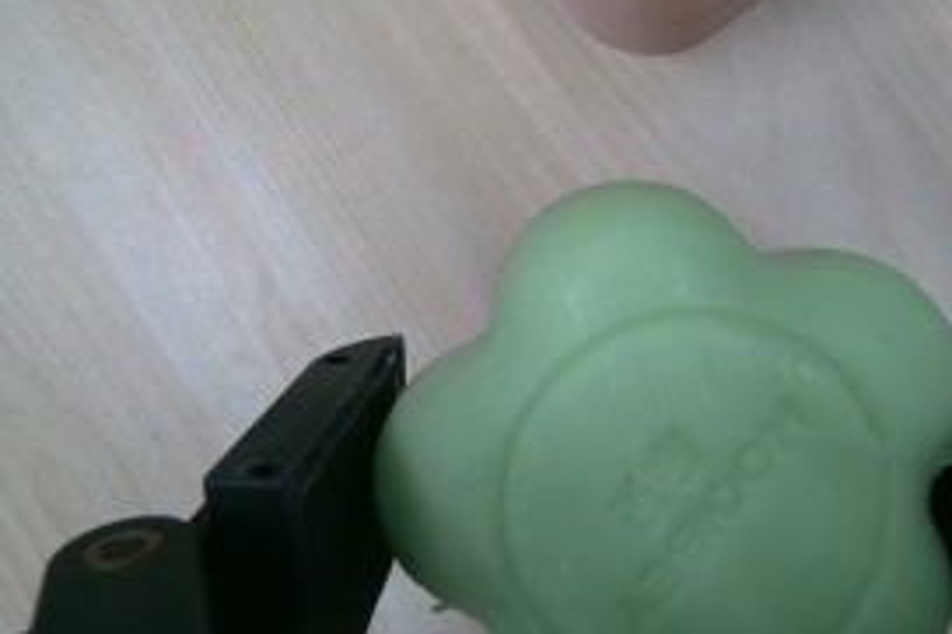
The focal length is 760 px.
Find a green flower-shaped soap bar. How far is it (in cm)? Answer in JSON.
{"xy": [663, 457], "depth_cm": 7.0}
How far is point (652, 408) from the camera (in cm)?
6.9
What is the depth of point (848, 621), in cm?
7.3
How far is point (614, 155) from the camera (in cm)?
16.2
